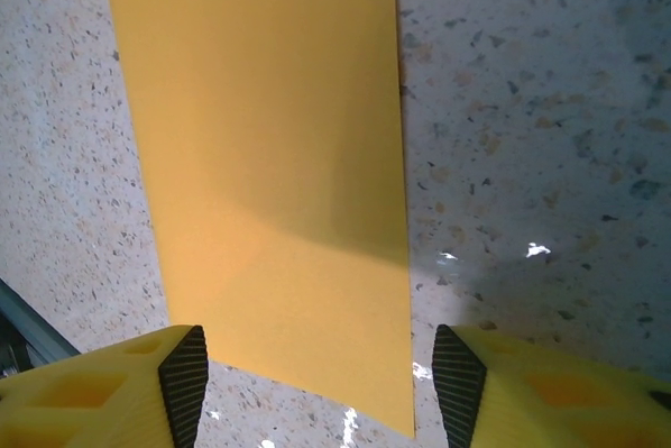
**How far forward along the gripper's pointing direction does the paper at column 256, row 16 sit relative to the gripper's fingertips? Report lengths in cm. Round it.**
4

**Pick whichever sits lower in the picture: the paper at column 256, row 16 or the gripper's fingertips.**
the gripper's fingertips

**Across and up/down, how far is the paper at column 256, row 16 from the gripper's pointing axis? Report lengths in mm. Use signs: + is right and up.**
[-15, 62]

